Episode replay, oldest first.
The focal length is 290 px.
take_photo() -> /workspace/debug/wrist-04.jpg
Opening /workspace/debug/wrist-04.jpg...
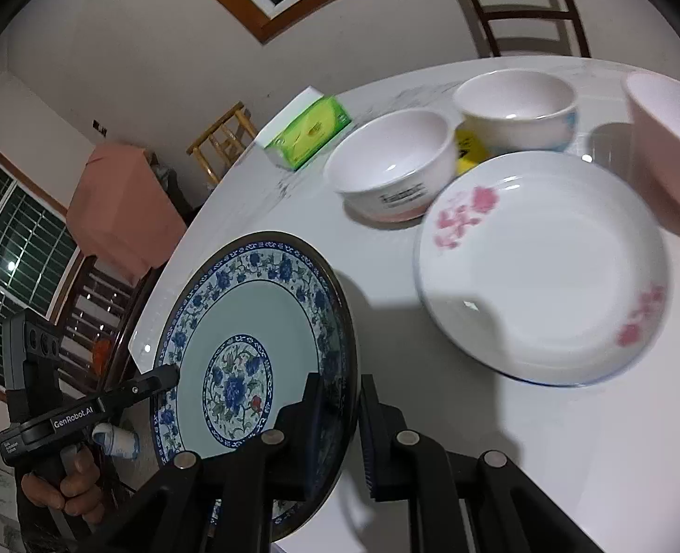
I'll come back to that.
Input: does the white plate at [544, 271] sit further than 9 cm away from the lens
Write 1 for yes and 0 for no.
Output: 1
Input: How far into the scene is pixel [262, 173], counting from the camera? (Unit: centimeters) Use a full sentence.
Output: Pixel [262, 173] is at a depth of 52.5 cm.
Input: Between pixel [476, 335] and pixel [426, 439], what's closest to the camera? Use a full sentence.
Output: In the comparison between pixel [476, 335] and pixel [426, 439], the closer to the camera is pixel [426, 439].
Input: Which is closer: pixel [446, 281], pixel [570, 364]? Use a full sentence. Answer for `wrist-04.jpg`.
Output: Comparing pixel [446, 281] and pixel [570, 364], the smaller distance from the camera belongs to pixel [570, 364].
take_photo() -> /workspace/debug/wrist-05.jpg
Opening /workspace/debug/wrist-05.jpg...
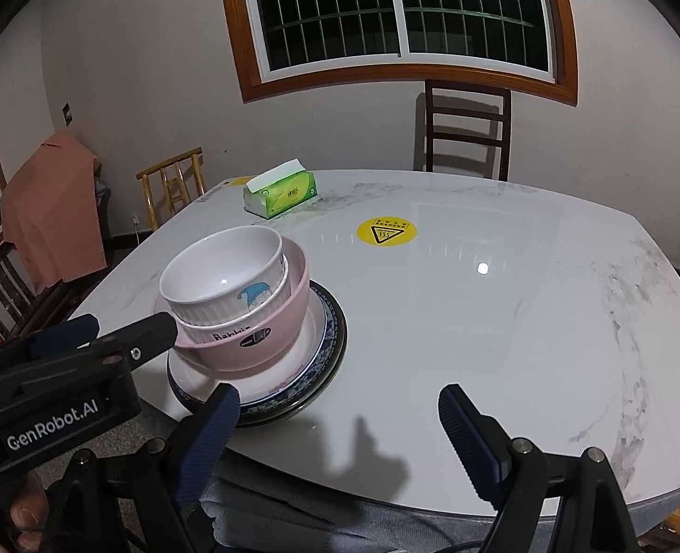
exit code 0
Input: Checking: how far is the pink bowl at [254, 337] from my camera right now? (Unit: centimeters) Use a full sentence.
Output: Measured from the camera, the pink bowl at [254, 337] is 19.4 cm away.
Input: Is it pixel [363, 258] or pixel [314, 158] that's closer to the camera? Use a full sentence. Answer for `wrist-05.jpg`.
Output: When pixel [363, 258] and pixel [314, 158] are compared by distance to the camera, the closer is pixel [363, 258].
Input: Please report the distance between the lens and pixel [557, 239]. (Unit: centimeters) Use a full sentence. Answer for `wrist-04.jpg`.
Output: The camera is separated from pixel [557, 239] by 15.5 cm.
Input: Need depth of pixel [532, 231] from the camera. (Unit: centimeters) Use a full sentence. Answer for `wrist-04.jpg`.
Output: Measured from the camera, pixel [532, 231] is 16.8 cm away.
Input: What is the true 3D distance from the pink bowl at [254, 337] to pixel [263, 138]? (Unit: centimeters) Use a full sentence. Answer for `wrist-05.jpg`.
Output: Going straight from the pink bowl at [254, 337] to pixel [263, 138] covers 136.1 cm.
